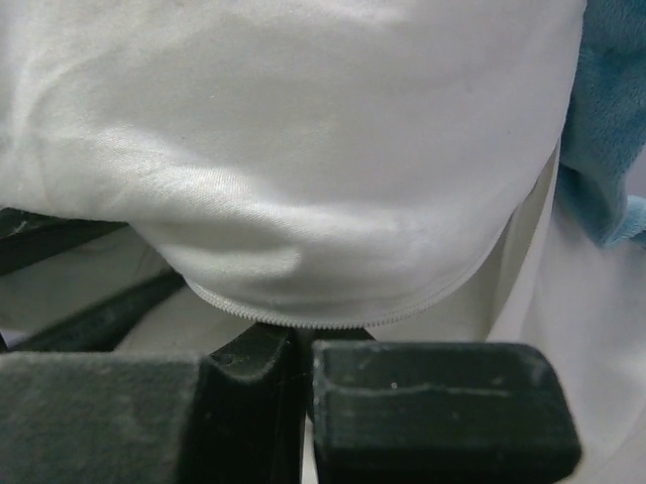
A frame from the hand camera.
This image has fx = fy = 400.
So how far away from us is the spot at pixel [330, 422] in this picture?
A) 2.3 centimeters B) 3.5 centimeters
B) 3.5 centimeters

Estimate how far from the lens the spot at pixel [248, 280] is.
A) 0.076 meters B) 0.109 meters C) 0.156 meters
B) 0.109 meters

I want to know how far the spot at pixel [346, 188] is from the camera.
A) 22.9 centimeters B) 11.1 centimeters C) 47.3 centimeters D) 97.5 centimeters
B) 11.1 centimeters

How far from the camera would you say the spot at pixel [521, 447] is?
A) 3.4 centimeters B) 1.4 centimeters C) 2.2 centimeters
A) 3.4 centimeters

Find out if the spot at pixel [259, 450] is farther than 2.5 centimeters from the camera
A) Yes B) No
A) Yes

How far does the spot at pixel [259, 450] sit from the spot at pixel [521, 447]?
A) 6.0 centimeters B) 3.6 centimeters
B) 3.6 centimeters

